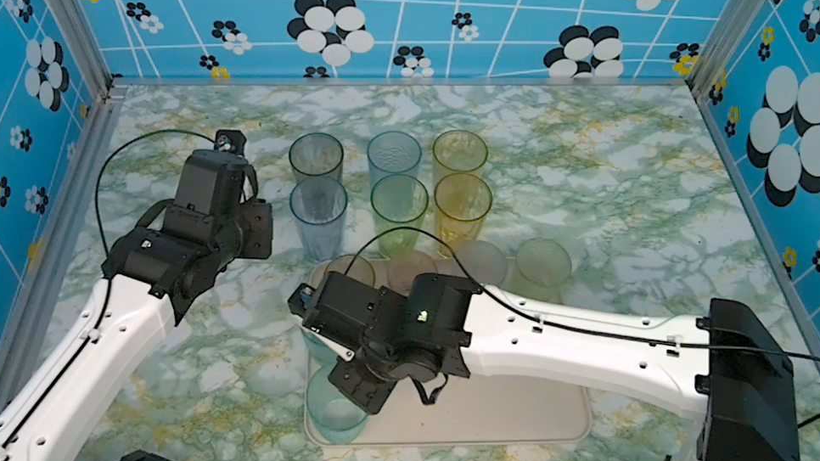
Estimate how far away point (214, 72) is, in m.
1.261
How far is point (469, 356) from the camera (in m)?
0.509
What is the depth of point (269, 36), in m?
1.194
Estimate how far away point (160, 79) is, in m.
1.277
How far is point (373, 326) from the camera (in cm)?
57.1
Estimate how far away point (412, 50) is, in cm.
122.8
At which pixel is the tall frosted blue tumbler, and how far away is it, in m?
(388, 152), 1.002 m
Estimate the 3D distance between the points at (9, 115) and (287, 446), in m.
0.642
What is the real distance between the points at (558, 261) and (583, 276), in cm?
11.8
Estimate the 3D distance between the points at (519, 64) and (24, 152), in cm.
91.2
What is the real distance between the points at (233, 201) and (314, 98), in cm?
60.8
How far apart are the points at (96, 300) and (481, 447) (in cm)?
55.2
